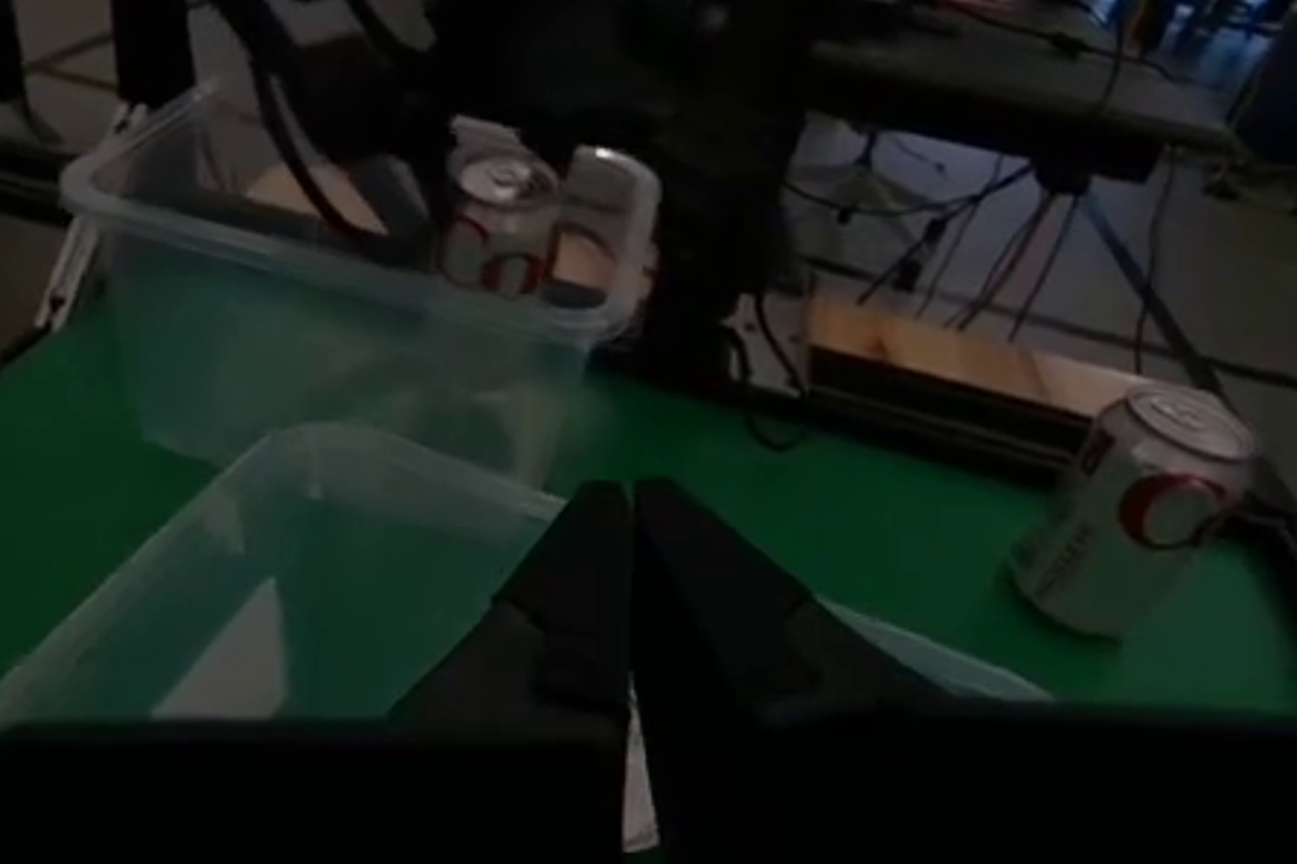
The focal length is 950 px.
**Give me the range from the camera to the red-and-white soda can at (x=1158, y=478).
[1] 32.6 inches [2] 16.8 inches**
2

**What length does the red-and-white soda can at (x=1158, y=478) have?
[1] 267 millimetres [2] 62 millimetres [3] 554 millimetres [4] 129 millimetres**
4

